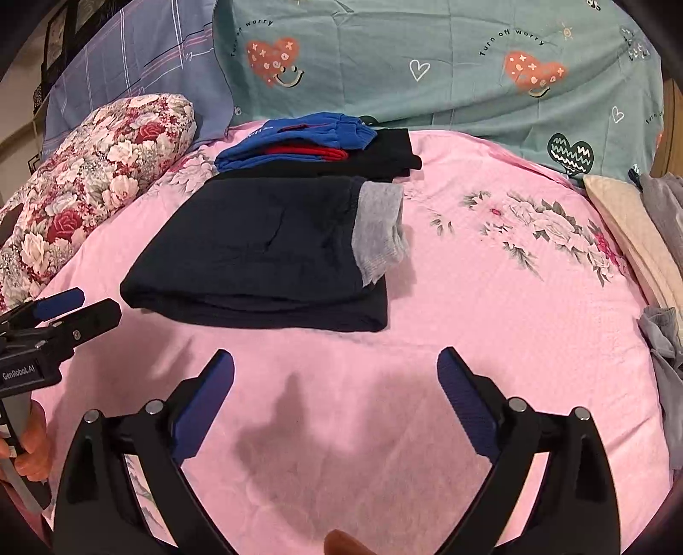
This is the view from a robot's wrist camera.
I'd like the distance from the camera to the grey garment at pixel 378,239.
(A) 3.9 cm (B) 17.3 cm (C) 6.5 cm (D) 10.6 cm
B

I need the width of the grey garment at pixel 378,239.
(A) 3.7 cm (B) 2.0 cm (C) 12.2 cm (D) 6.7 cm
A

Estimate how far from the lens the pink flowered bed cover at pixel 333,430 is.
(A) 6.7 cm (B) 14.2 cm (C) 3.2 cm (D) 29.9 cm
B

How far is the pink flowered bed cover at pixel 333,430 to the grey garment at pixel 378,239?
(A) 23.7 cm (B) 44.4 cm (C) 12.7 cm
C

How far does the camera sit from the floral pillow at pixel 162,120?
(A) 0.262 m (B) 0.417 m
B

